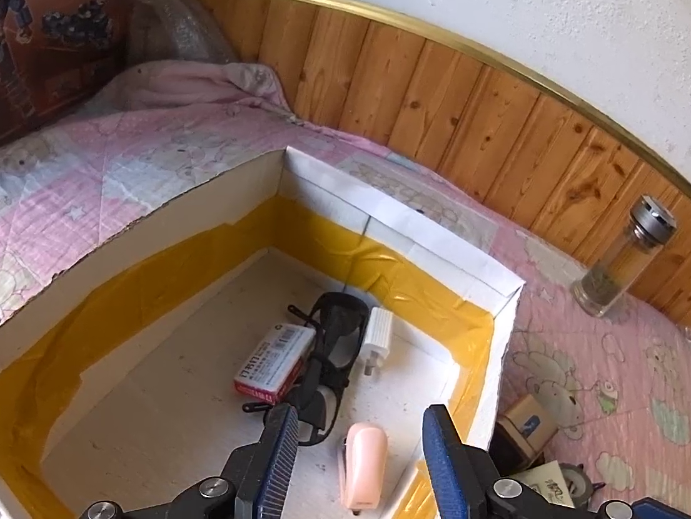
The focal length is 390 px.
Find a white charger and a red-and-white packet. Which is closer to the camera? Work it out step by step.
White charger: at (376, 337), depth ≈ 31.2 cm
Red-and-white packet: at (274, 360), depth ≈ 28.0 cm
Depths: 28.0 < 31.2
Answer: red-and-white packet
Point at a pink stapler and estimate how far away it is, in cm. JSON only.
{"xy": [364, 465], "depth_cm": 23.5}
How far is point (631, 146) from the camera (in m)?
0.425
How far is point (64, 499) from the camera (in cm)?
18.3
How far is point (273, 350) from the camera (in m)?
0.288
